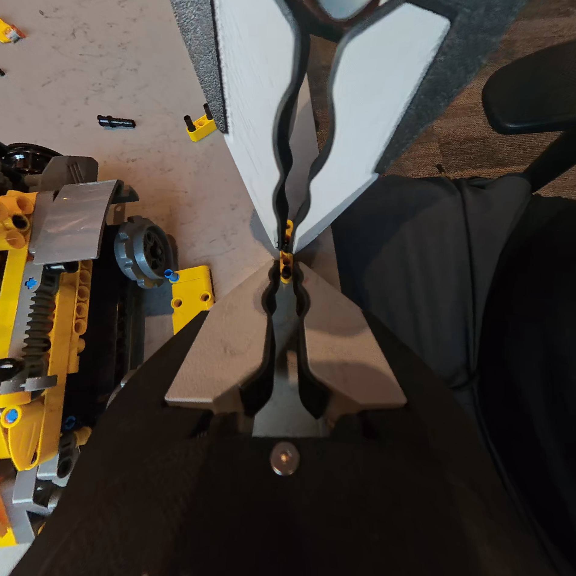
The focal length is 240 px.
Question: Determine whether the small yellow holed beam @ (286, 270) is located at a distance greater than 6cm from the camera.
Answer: Yes.

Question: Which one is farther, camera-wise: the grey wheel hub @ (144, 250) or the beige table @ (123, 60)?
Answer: The beige table is farther.

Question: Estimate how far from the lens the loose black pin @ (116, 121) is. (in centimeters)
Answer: Roughly 17.9cm.

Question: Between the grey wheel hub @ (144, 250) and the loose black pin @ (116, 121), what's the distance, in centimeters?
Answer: It's about 12.3cm.

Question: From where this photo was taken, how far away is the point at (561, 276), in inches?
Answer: I'd say 7.3in.

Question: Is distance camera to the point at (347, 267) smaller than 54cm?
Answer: Yes.

